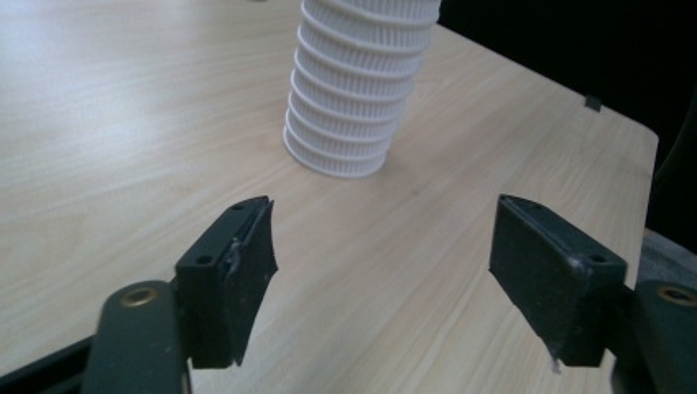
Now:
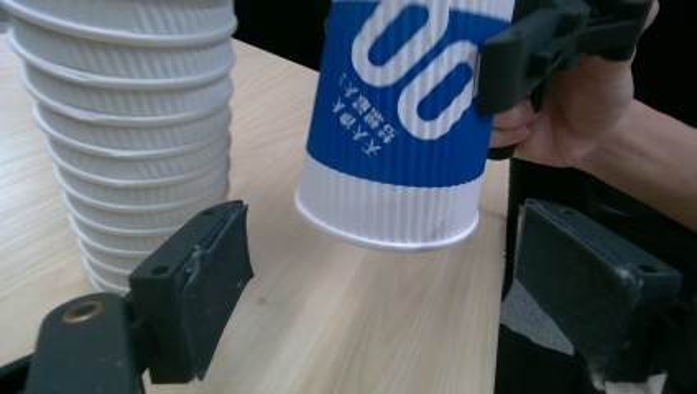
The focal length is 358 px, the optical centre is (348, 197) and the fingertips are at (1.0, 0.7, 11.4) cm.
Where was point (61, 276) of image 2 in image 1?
[265, 139]
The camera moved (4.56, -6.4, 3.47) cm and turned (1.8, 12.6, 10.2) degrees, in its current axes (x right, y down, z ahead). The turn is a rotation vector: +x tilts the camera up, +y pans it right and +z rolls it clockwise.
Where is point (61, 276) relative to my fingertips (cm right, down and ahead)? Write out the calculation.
Same point in image 1: (265, 139)
Lens distortion: small
With the camera's turn undone = (265, 139) rotated by (-1.8, -12.6, -10.2) degrees = (168, 170)
Parallax in x = 168 - 61 = 107 px
Pixels from centre = 168 - 348 = -180 px
Depth = (focal length · move right - pixels from centre · move ahead) / parallax = (358 · 4.56 - (-180) · 3.47) / 107 = (1632.48 - (-624.6)) / 107 = 2257.08 / 107 = 21.1 cm
Right of the camera ≈ -17.1 cm
Down from the camera ≈ 4.7 cm
From the fingertips = (right, down, depth) - fingertips = (-17.1, 4.7, 21.1) - (1.0, 0.7, 11.4) = (-18.1, 4.0, 9.7) cm
Is that point where the fingertips would close? no
